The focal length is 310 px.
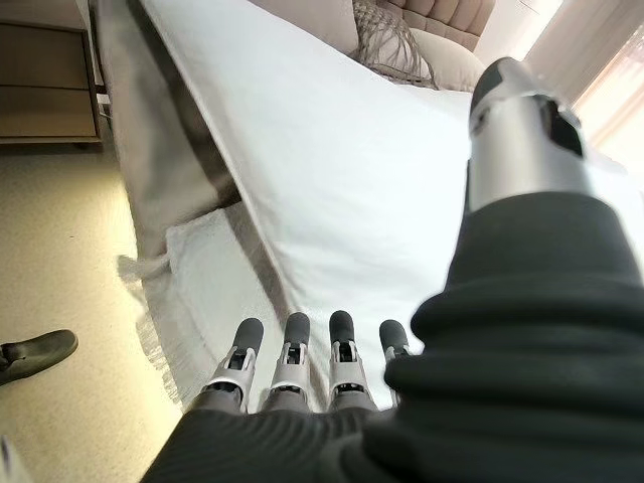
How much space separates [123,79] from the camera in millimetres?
417

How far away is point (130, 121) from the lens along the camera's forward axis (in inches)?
16.73

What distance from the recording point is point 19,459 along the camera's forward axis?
0.452m

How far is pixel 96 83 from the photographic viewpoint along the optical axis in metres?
0.897

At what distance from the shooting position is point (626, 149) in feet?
7.995

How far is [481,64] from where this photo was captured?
1.667 metres

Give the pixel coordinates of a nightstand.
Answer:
[41,71]

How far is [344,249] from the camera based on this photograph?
377 mm

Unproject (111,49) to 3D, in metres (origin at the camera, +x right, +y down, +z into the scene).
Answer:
(-0.277, -0.262, 0.408)

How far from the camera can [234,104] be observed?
1.234ft
